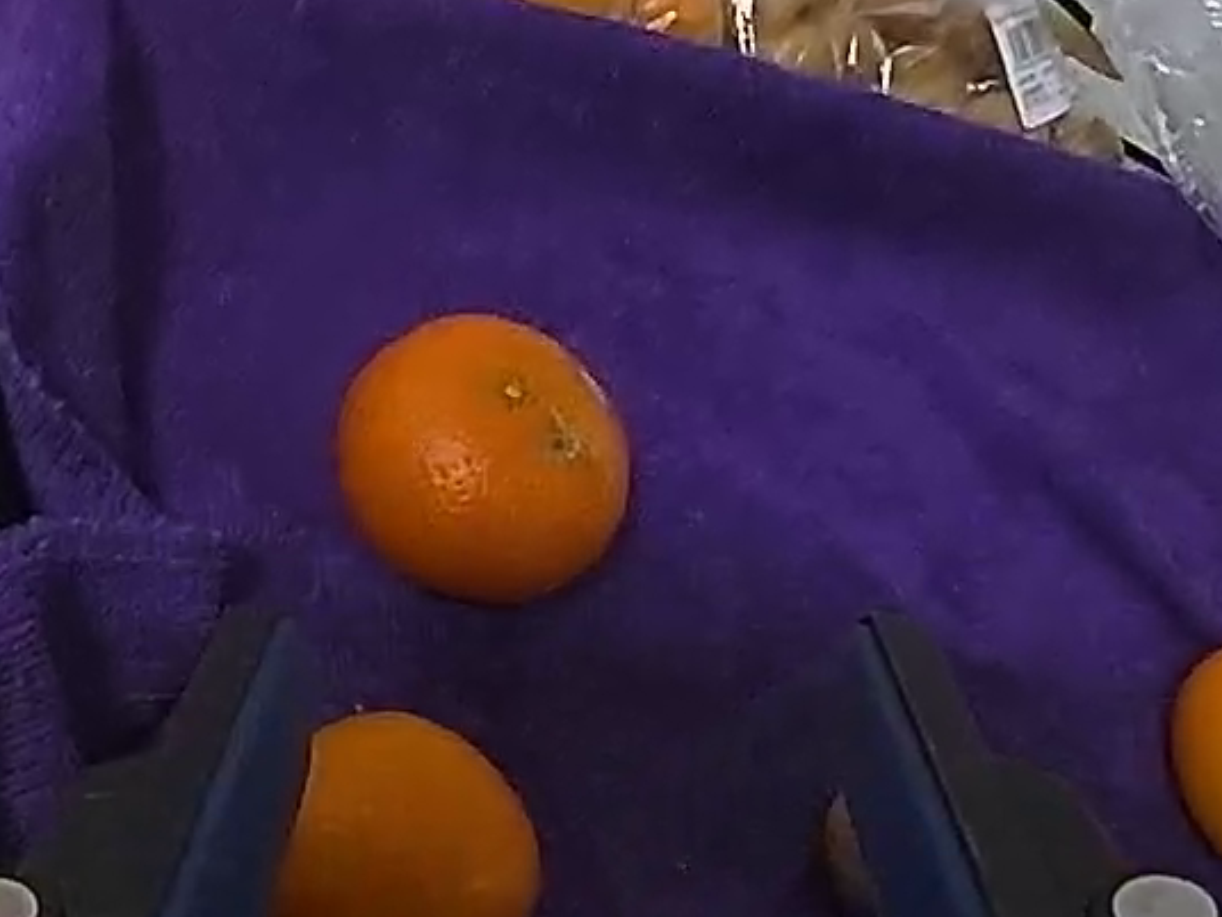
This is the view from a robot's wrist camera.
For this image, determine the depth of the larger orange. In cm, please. 18.4 centimeters.
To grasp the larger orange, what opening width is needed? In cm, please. 4.0 centimeters.
